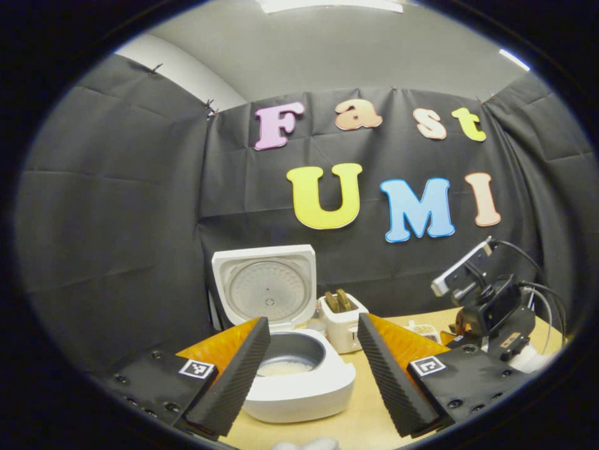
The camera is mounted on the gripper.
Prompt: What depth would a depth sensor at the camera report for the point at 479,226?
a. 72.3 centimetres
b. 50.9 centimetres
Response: a. 72.3 centimetres

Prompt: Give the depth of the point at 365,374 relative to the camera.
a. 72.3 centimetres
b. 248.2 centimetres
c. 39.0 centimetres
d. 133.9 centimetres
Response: c. 39.0 centimetres

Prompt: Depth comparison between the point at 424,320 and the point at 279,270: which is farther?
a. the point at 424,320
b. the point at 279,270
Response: a. the point at 424,320

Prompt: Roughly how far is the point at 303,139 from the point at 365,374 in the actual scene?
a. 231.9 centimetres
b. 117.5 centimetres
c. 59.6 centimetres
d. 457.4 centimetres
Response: b. 117.5 centimetres

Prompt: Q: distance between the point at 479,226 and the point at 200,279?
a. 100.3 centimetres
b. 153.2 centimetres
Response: b. 153.2 centimetres

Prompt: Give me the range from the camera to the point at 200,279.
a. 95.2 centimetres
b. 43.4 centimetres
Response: a. 95.2 centimetres

